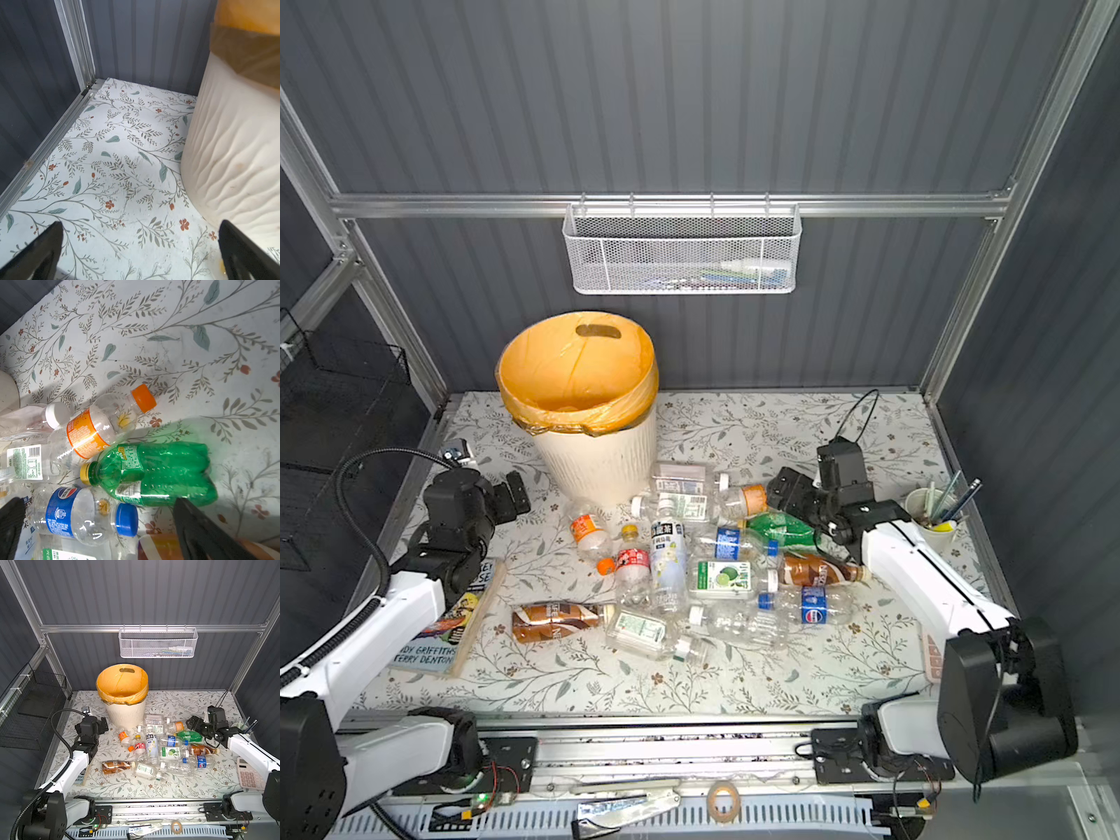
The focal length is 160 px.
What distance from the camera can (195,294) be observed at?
228mm

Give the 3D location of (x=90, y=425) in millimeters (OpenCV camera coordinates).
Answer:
(-63, 7, 189)

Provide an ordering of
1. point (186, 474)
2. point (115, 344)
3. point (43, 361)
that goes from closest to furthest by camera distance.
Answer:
point (186, 474), point (115, 344), point (43, 361)

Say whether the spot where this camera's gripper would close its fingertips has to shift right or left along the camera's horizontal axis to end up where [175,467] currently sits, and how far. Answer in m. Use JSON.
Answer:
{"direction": "right", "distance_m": 0.057}

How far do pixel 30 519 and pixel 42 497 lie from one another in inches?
1.21

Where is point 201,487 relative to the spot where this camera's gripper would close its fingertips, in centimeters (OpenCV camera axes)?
(7.6, 0.7, 6.8)

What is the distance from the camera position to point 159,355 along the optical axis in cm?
23.2

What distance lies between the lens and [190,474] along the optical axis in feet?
0.554

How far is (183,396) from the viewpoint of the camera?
0.218 metres

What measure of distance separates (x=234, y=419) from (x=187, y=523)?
0.456 feet

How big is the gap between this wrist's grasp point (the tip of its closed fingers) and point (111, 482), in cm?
10.8

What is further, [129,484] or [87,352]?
[87,352]

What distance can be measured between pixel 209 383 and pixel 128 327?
14.2 cm

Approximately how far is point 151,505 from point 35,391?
29.8cm

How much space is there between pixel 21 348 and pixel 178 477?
0.421 m

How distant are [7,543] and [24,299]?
487mm

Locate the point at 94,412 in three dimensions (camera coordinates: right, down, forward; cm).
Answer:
(-5.9, -1.0, 19.4)

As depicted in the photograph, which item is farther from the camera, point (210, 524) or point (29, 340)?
point (29, 340)

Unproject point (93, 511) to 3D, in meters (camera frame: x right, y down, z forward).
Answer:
(-0.056, 0.102, 0.181)

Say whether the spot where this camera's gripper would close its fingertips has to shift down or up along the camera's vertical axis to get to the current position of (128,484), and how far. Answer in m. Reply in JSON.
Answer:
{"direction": "down", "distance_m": 0.022}

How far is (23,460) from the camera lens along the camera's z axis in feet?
0.763

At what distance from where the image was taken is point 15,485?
0.735 feet

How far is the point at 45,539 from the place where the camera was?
0.222m

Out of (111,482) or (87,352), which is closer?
(111,482)

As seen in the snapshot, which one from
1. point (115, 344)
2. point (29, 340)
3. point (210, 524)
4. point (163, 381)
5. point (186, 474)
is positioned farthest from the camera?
point (29, 340)

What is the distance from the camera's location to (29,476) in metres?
0.226

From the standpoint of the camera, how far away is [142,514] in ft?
0.708
